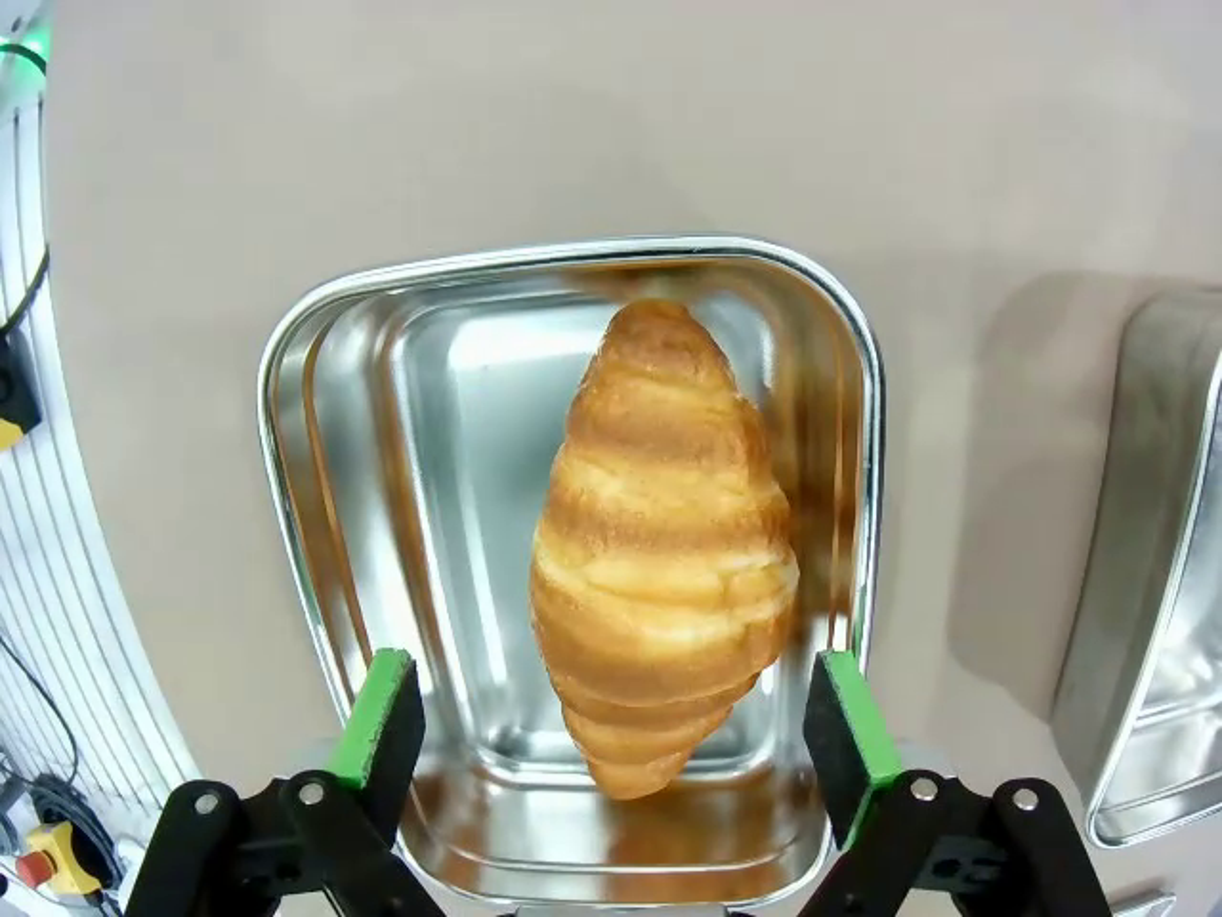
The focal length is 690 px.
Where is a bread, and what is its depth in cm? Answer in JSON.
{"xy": [657, 535], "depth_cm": 15.1}
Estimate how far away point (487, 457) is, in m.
0.190
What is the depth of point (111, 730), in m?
0.458
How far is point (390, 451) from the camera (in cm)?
17.9
